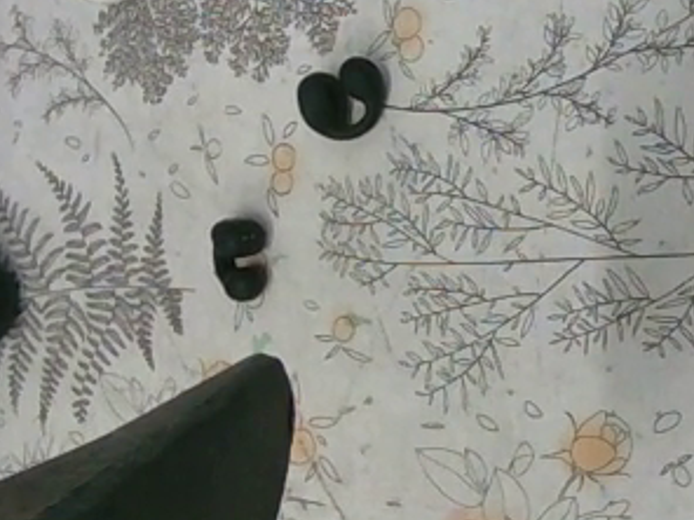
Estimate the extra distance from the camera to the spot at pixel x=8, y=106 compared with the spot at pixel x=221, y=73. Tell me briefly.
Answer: It's 75mm farther away.
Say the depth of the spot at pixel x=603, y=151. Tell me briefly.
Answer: It's roughly 260mm from the lens.
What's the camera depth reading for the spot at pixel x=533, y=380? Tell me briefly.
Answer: 276mm, roughly.
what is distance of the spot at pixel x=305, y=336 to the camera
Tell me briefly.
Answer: That's 329mm.
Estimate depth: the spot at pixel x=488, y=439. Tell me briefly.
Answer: It's about 285mm away.
